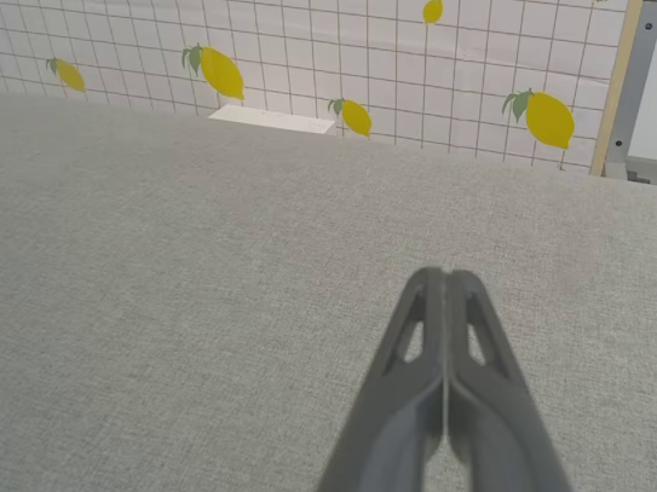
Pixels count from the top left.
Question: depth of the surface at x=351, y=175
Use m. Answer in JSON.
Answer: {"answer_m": 0.463}

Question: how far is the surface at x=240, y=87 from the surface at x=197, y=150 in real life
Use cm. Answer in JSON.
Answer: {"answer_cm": 64.5}

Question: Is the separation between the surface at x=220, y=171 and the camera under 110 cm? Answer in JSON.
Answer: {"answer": true}

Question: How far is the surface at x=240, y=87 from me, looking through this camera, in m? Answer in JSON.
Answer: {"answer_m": 1.114}

